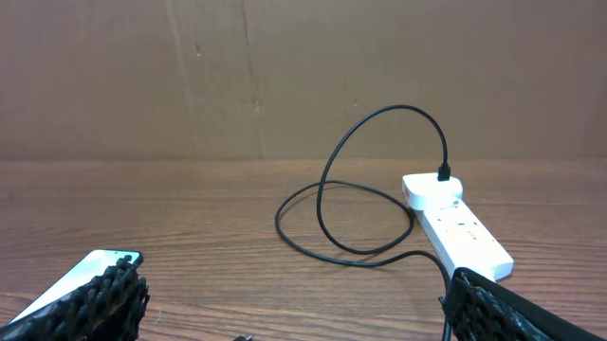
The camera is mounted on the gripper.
- Depth-wise, pixel x=27, y=236 or pixel x=314, y=303: which comes first?
= pixel x=314, y=303
- What's the range from the camera to pixel x=329, y=187 (millimeters)?
= 521
- Taking depth into account, what's the distance between pixel x=69, y=97 and pixel x=291, y=222 (millimeters)?
= 583
- Give the range difference of pixel x=69, y=97 relative to pixel x=291, y=222. [millimeters]
= 220
- Judging from the image, how far is pixel x=314, y=303 from pixel x=329, y=187 (millimeters)?
= 239
- Looking at this photo, what's the depth of pixel x=561, y=295 (millimeters)?
= 297
- I want to know how far pixel x=561, y=295 is from pixel x=27, y=236. [millimeters]
= 677
